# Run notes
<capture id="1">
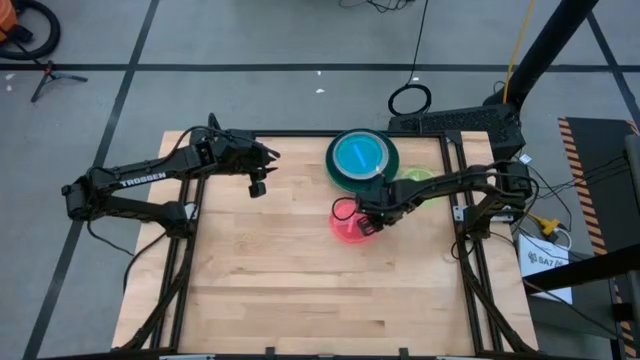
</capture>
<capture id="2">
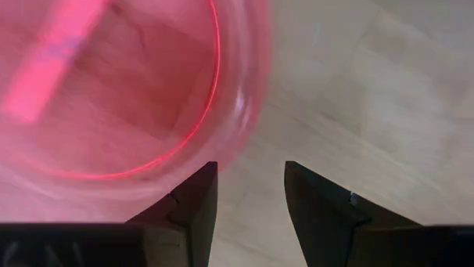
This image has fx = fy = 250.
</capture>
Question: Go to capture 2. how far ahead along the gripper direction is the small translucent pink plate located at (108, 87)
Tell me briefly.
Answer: Estimated 14 millimeters.

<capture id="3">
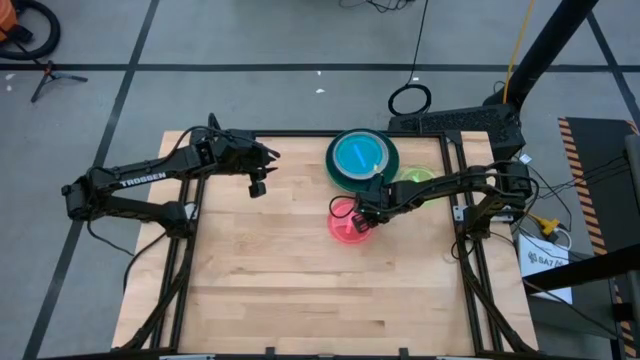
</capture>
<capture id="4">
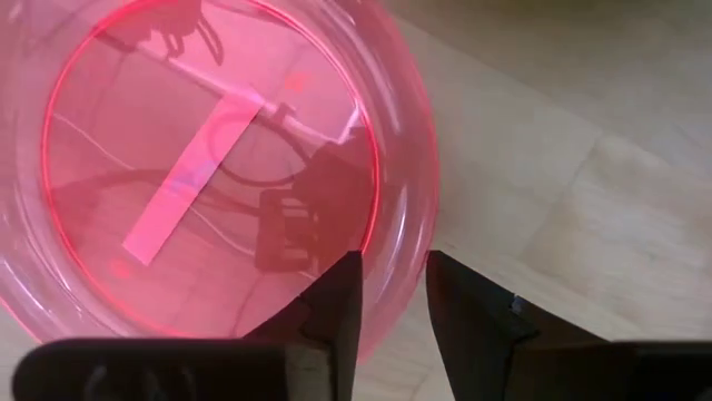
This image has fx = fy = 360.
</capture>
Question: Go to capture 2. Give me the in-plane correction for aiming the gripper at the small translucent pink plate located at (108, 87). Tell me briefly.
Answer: The move is 63 millimeters left and 33 millimeters up.

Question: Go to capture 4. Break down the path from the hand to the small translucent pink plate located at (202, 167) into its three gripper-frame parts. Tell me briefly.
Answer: Travel 62 millimeters left, 25 millimeters up and 18 millimeters forward.

